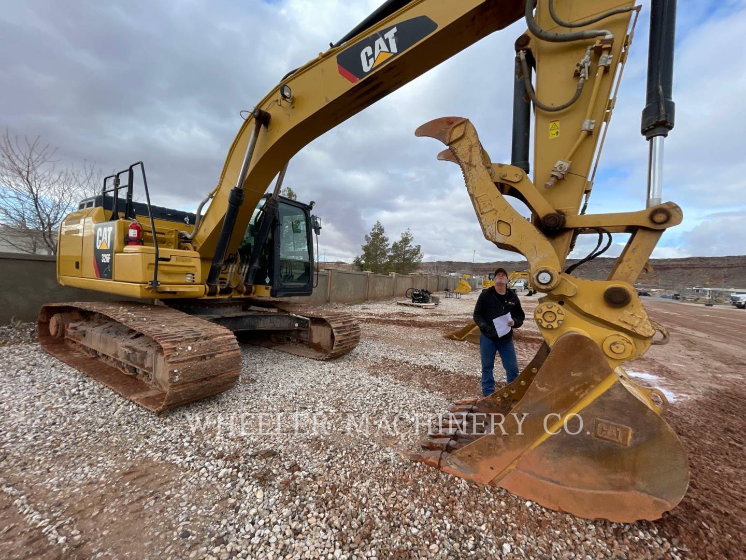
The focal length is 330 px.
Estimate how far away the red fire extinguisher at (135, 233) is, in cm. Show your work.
Endpoints: (134, 221), (134, 245)
True size ≈ 29.1 cm
Size in the image = 245 − 221 = 24 px
Depth = focal length × true size / size in the image = 330 × 29.1 / 24 = 400.1 cm
